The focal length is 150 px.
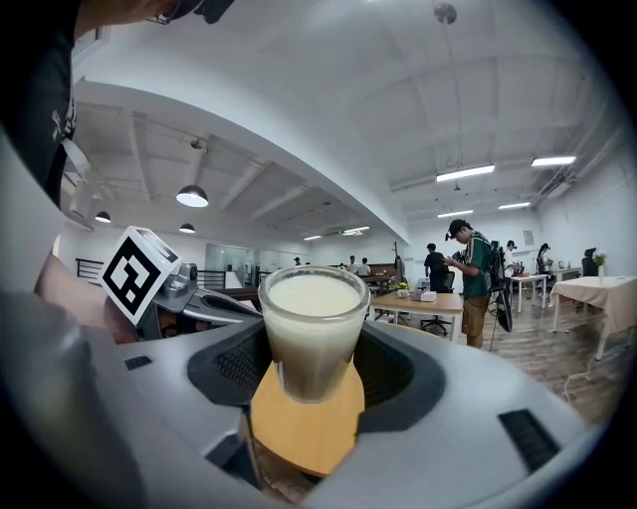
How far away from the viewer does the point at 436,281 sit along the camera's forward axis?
2.46m

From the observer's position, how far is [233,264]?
260.72 inches

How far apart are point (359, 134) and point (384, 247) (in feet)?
17.55

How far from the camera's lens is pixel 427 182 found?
3.36 m

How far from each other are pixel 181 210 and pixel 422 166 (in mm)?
8326

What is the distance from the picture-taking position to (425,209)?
190.13 inches

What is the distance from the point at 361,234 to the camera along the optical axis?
7.08 meters

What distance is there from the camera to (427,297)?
4.666ft

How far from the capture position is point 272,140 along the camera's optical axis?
1.06 metres

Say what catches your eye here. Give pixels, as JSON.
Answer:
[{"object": "cup", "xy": [310, 327]}]

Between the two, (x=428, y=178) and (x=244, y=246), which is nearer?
(x=428, y=178)

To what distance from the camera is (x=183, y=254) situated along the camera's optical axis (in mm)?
4949

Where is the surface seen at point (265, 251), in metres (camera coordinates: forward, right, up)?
(7.721, -2.630, -0.038)

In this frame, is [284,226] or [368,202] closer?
[368,202]

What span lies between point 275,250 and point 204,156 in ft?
18.34

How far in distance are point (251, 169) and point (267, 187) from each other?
3.115 ft

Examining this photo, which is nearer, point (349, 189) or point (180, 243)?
point (349, 189)

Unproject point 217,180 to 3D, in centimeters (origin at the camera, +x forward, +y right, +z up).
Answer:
(383.9, -294.2, 211.4)
